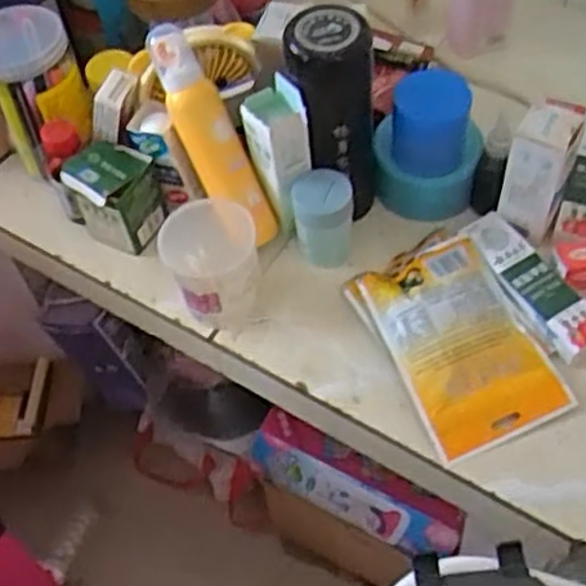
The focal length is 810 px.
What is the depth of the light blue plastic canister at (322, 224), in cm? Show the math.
Endpoints: (320, 168), (330, 268)
True span ≈ 8.5 cm
Span in the image = √((330 - 320)² + (268 - 168)²) = 100 px
Distance from the camera = focal length · true span / span in the image = 810 · 8.5 / 100 = 68.8 cm
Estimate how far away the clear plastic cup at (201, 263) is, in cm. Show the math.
Endpoints: (207, 199), (208, 327)
True span ≈ 10.6 cm
Span in the image = √((208 - 207)² + (327 - 199)²) = 128 px
Distance from the camera = focal length · true span / span in the image = 810 · 10.6 / 128 = 67.1 cm
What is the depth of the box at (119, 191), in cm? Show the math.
Endpoints: (118, 144), (118, 250)
True span ≈ 9.4 cm
Span in the image = 250 - 144 = 106 px
Distance from the camera = focal length · true span / span in the image = 810 · 9.4 / 106 = 71.8 cm
